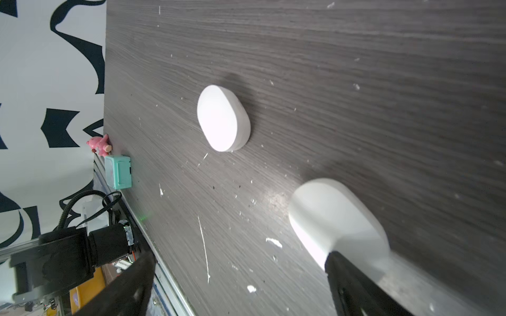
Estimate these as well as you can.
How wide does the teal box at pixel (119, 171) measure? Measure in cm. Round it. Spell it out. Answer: Six centimetres
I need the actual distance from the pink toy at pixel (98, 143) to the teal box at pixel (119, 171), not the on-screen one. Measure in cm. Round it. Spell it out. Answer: Fourteen centimetres
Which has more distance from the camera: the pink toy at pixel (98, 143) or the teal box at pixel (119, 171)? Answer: The pink toy
